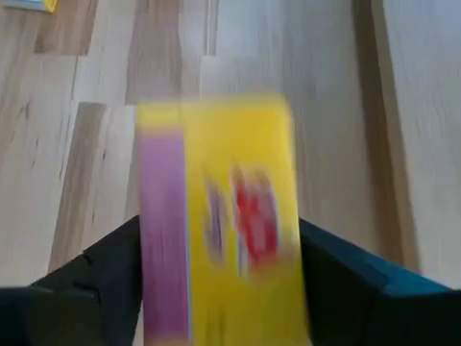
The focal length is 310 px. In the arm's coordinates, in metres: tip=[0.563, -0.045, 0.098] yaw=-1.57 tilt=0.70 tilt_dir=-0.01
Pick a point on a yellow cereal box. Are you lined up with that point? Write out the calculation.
Yellow cereal box: pixel (217, 211)
Spot straight below the gripper: (218, 225)
Gap right in the picture ≈ -0.003 m
Gap up in the picture ≈ -0.001 m
Picture right, in the arm's axes = (cos(yaw), sin(yaw)) = (cos(-1.57), sin(-1.57)) = (0.001, -1.000)
Picture up, in the arm's axes = (-sin(yaw), cos(yaw)) = (1.000, 0.001)
Move = gap right × picture right + gap up × picture up = -0.003 × (0.001, -1.000) + (-0.001) × (1.000, 0.001) = (-0.001, 0.003) m
New position = tip + move = (0.563, -0.045) + (-0.001, 0.003) = (0.562, -0.042) m
Length of the move = √((-0.001)² + 0.003²) = 0.003 m
Lined up (within 0.02 m)? 0.003 < 0.02, so yes
